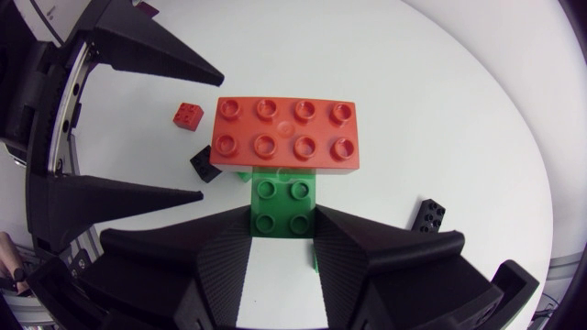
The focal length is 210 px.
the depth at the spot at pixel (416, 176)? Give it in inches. 9.3 in.
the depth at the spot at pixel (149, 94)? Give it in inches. 11.7 in.
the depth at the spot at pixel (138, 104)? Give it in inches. 11.5 in.
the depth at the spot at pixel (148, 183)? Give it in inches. 9.6 in.
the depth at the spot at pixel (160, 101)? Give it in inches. 11.4 in.
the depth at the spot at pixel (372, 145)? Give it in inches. 10.0 in.
